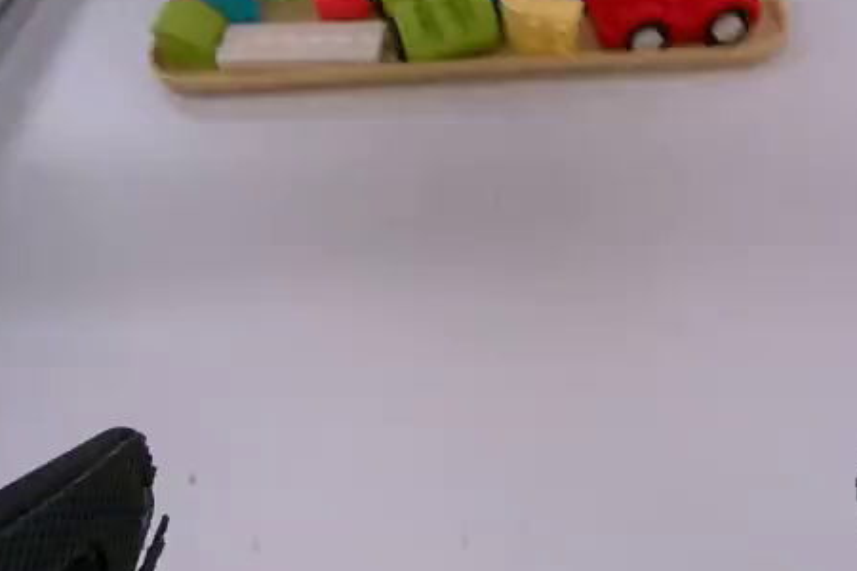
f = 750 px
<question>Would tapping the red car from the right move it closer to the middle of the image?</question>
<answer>yes</answer>
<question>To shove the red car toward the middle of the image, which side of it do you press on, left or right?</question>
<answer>right</answer>
